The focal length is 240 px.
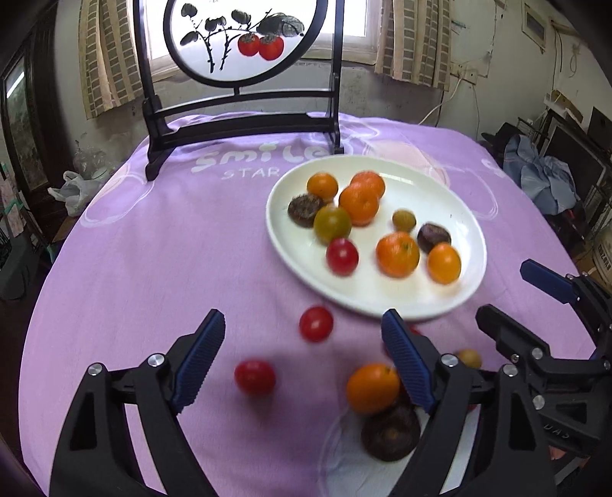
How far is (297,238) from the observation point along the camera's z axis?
0.243 metres

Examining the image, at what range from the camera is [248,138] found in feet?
1.361

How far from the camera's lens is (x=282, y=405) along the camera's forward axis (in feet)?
0.489

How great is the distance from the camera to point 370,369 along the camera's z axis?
141mm

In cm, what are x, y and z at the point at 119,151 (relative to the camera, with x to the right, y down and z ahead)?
(-95.0, -51.9, 86.3)

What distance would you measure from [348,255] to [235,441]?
180mm

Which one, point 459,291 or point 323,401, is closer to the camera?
point 323,401

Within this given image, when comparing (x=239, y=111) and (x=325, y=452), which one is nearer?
(x=325, y=452)

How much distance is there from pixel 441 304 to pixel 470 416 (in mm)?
113

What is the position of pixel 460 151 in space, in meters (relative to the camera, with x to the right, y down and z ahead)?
(0.362, -0.229, 0.413)

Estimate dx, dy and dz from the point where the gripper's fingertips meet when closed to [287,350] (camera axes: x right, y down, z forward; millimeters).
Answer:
(-12, 45, 48)

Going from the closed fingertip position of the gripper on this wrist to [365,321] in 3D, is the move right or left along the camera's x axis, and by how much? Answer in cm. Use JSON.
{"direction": "right", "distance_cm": 5.5}

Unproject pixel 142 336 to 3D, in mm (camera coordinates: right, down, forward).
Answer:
(-151, 79, 174)

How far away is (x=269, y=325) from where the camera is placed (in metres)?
0.192

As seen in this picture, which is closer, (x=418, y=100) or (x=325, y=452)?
(x=325, y=452)

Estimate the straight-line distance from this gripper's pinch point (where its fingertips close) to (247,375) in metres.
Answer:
0.064

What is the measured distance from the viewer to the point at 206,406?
14.3 centimetres

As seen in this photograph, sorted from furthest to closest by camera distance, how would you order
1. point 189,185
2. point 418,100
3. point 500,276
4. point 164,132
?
point 418,100 → point 164,132 → point 189,185 → point 500,276

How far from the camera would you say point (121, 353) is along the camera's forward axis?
159 mm

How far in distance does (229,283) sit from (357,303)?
0.122 metres

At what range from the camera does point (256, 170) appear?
0.332m

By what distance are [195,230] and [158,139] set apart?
0.263m

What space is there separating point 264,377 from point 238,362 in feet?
0.120

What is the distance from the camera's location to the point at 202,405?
0.143 meters

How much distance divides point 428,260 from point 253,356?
18.4 centimetres

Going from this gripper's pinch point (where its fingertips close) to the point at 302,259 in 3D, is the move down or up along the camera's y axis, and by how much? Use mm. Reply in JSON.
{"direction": "up", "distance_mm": 27}

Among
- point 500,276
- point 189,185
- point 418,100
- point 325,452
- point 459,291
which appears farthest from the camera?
point 418,100
